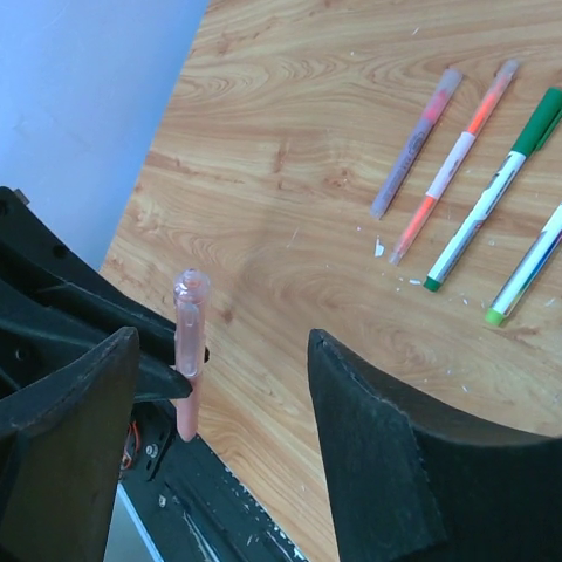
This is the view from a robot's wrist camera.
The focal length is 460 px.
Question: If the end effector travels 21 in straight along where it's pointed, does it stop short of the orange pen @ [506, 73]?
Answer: Nope

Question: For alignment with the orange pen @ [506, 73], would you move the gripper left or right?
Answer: Right

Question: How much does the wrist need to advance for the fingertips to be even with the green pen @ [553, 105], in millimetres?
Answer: Approximately 173 mm

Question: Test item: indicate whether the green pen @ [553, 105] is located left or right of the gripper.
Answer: Right

